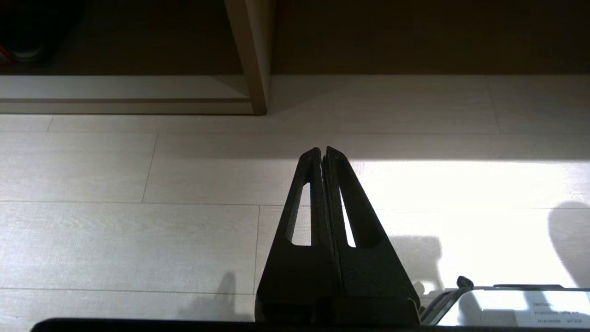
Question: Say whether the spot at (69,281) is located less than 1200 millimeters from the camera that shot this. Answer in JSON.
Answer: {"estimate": true}

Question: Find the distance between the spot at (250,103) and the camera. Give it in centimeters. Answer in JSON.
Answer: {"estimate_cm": 75.4}

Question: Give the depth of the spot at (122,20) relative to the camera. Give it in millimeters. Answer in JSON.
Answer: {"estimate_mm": 849}

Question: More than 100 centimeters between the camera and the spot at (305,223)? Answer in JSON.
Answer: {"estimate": false}

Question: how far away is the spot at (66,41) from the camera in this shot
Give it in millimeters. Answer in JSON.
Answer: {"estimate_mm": 823}

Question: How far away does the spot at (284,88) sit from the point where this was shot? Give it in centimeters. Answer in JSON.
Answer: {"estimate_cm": 83.1}

